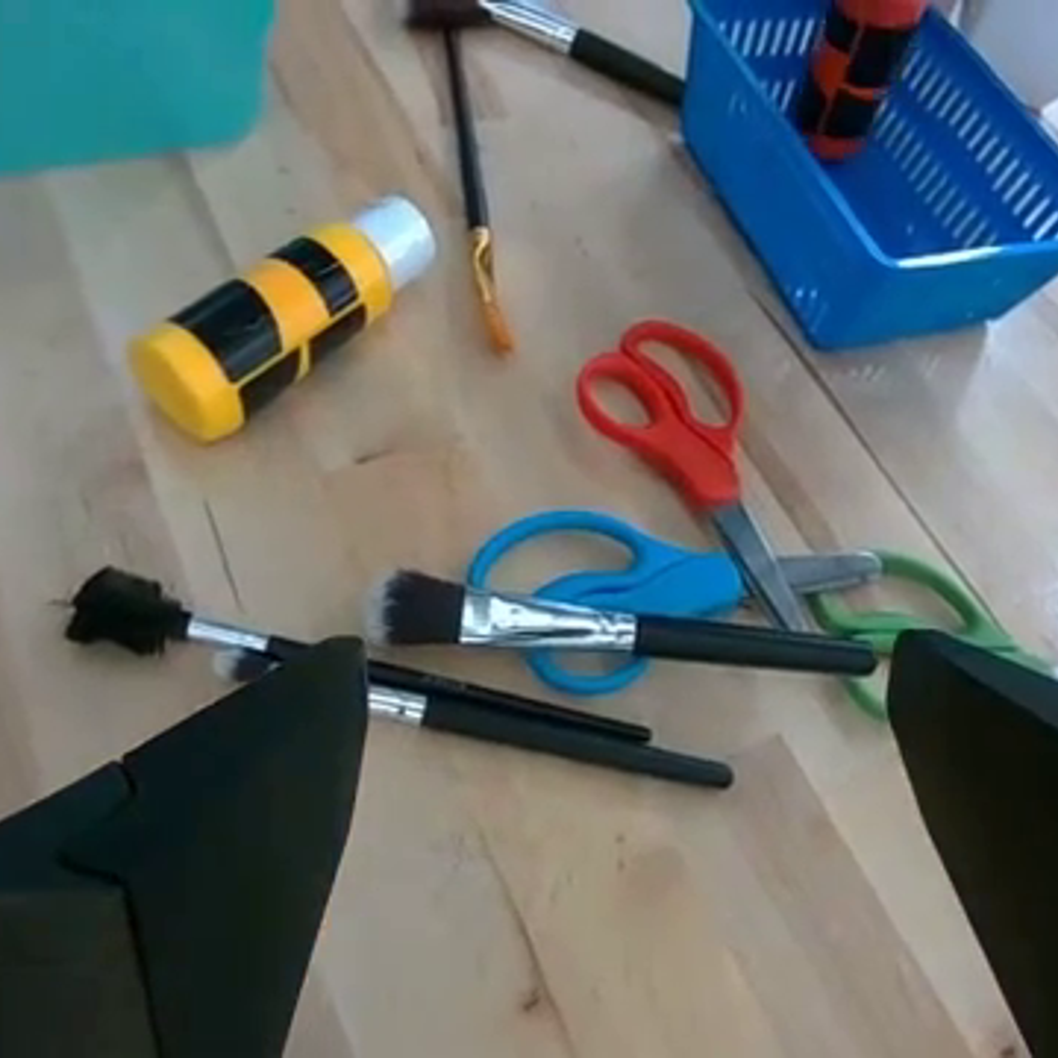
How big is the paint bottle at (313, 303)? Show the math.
Real size ≈ 10.3 cm
Edge pixels: (156, 404), (431, 228)
Size in pixels = √((431 - 156)² + (404 - 228)²) = 326 px
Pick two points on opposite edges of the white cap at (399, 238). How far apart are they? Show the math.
Real size ≈ 2.7 cm
Edge pixels: (376, 201), (422, 273)
Size in pixels = √((422 - 376)² + (273 - 201)²) = 85 px
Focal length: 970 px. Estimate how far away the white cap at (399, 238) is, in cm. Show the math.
Distance from the camera = focal length × real size / size in pixels = 970 × 2.7 / 85 = 30.8 cm
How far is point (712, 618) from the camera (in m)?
0.280
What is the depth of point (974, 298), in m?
0.341
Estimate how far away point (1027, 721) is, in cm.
8.8
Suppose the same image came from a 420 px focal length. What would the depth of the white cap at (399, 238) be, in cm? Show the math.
Distance from the camera = focal length × real size / size in pixels = 420 × 2.7 / 85 = 13.3 cm
